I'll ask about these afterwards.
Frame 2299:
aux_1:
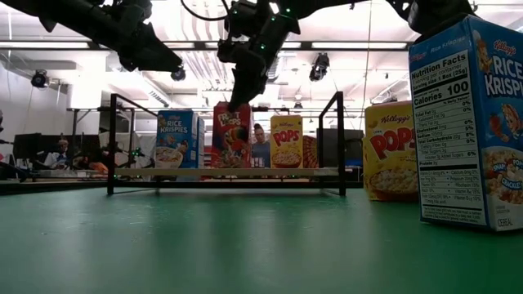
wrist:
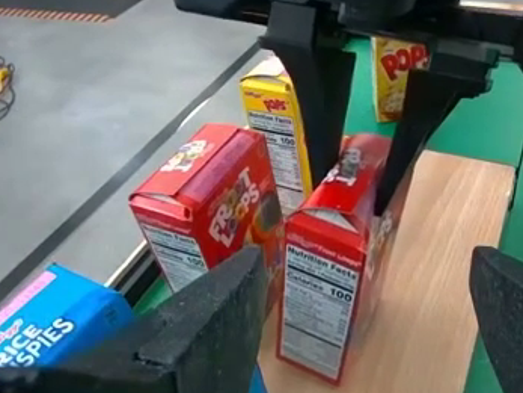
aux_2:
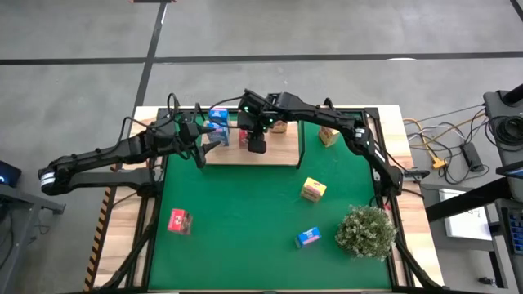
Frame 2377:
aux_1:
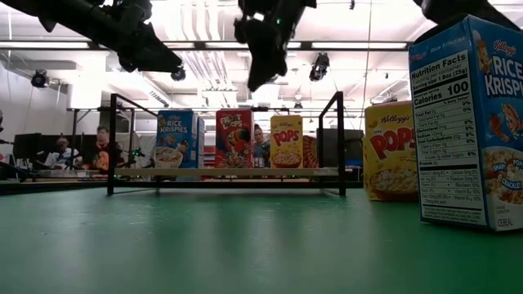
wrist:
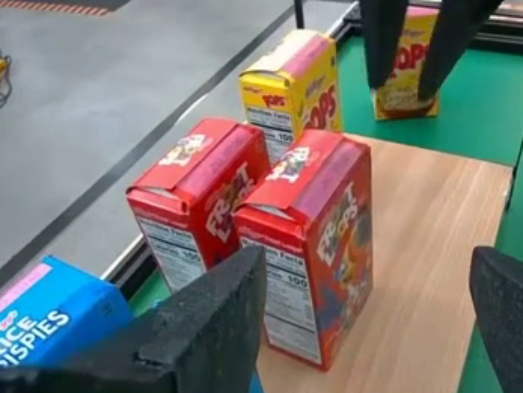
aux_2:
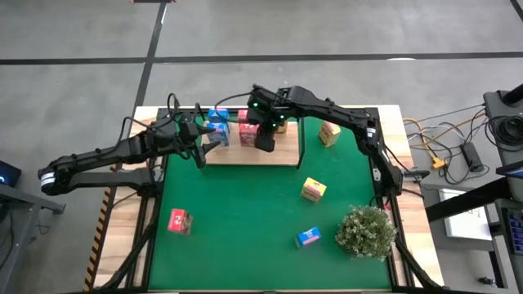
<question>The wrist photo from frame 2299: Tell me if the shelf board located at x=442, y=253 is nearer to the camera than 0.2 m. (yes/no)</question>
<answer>No</answer>
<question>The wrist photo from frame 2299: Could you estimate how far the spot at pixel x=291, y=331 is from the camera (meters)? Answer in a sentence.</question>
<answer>Relative to the camera, the spot at pixel x=291, y=331 sits at a depth of 0.27 m.</answer>
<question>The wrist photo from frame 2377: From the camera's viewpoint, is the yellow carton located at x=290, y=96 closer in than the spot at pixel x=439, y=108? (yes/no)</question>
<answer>Yes</answer>
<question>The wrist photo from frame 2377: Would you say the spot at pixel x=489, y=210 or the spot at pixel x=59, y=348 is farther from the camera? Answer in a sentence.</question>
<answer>Of the two, the spot at pixel x=489, y=210 and the spot at pixel x=59, y=348, the farther is the spot at pixel x=489, y=210.</answer>
